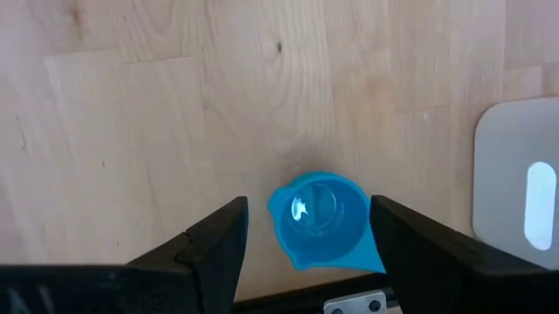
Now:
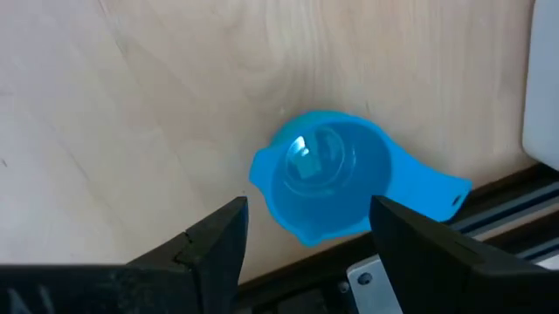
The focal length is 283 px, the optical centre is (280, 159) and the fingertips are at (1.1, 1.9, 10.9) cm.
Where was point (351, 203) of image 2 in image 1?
[336, 243]
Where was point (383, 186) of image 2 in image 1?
[360, 234]
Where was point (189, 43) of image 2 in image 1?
[246, 113]
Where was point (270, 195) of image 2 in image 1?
[278, 223]
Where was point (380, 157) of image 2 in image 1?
[360, 213]
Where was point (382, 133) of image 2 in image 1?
[364, 196]
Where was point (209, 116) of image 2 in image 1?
[246, 161]
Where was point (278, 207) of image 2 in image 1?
[283, 232]
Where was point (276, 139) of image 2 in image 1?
[290, 184]
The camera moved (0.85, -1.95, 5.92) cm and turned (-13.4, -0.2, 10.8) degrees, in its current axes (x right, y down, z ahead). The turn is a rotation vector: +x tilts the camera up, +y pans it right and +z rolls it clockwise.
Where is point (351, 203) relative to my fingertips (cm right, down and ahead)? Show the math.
In image 1: (336, 243)
Lens distortion: small
Without the rotation = (336, 243) rotated by (13.4, 0.2, -10.8) degrees = (343, 163)
Shift in y = 163 - 203 = -40 px
Pixels from centre = 163 - 159 = 4 px
Depth = (focal length * move down - pixels from centre * move ahead) / shift = (283 * (-1.95) - 4 * 5.92) / (-40) = (-551.85 - 23.68) / (-40) = -575.53 / (-40) = 14.4 cm
Right of the camera = (x - centre x) * depth / focal length = (351 - 280) * 14.4 / 283 = 3.6 cm
Down from the camera = (y - centre y) * depth / focal length = (203 - 159) * 14.4 / 283 = 2.2 cm
From the fingertips = (right, down, depth) - fingertips = (3.6, 2.2, 14.4) - (1.1, 1.9, 10.9) = (2.5, 0.3, 3.5) cm
Would closing now pinch that exact spot? no
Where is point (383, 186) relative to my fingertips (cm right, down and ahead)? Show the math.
In image 1: (360, 234)
Lens distortion: small
Without the rotation = (360, 234) rotated by (13.4, 0.2, -10.8) degrees = (365, 151)
Shift in y = 151 - 186 = -35 px
Pixels from centre = 151 - 159 = -8 px
Depth = (focal length * move down - pixels from centre * move ahead) / shift = (283 * (-1.95) - (-8) * 5.92) / (-35) = (-551.85 - (-47.36)) / (-35) = -504.49 / (-35) = 14.4 cm
Right of the camera = (x - centre x) * depth / focal length = (383 - 280) * 14.4 / 283 = 5.2 cm
Down from the camera = (y - centre y) * depth / focal length = (186 - 159) * 14.4 / 283 = 1.4 cm
From the fingertips = (right, down, depth) - fingertips = (5.2, 1.4, 14.4) - (1.1, 1.9, 10.9) = (4.1, -0.5, 3.5) cm
Would closing now pinch that exact spot? no
